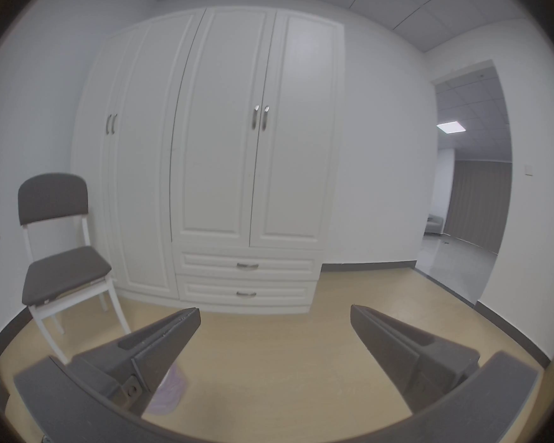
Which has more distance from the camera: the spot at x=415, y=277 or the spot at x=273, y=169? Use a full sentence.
Looking at the spot at x=273, y=169 and the spot at x=415, y=277, the one further back is the spot at x=415, y=277.

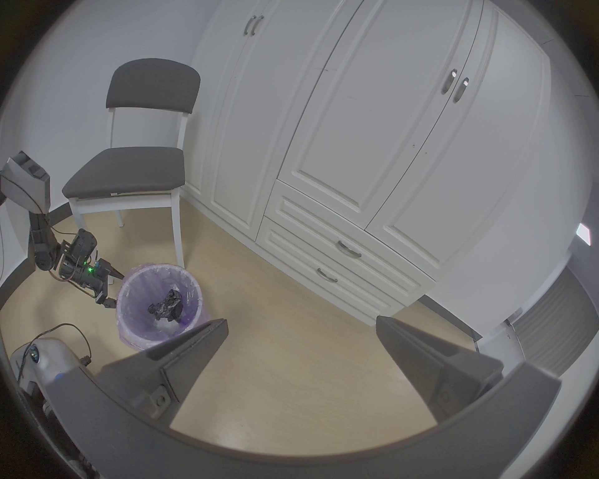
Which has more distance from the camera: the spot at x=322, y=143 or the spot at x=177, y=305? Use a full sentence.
Looking at the spot at x=177, y=305 and the spot at x=322, y=143, the one further back is the spot at x=322, y=143.

